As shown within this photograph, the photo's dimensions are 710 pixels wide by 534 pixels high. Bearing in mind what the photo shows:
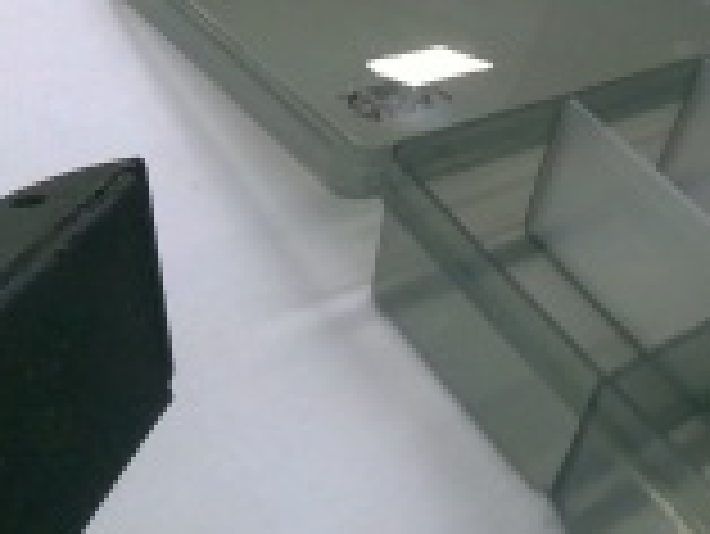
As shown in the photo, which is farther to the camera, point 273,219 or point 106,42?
point 106,42

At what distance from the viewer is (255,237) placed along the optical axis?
0.232m

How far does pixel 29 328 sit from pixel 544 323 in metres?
0.107

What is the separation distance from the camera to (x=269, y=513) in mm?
184

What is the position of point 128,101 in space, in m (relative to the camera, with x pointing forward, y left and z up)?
(0.261, 0.056, 0.042)

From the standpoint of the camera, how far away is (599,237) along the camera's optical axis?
21.5 cm

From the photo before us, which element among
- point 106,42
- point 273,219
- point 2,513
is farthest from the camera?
point 106,42

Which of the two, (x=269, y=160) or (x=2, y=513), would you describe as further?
(x=269, y=160)

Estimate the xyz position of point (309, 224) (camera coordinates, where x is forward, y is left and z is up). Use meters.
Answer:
(0.237, 0.010, 0.010)

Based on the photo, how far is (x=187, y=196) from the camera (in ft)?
0.786

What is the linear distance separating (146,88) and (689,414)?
0.160 metres

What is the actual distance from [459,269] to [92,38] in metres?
0.146

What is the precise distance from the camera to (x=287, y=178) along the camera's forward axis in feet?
0.812

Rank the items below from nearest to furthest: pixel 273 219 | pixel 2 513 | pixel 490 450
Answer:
pixel 2 513
pixel 490 450
pixel 273 219

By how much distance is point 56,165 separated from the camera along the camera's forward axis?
242 mm

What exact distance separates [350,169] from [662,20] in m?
0.163

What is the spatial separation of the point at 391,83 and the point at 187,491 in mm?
134

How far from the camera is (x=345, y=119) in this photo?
0.856 ft

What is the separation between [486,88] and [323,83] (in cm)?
4.7

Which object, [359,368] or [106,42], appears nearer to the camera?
[359,368]

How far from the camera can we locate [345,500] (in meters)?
0.187

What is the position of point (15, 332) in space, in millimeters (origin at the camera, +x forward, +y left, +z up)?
(74, 23, -4)

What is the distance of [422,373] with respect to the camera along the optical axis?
20.9 centimetres
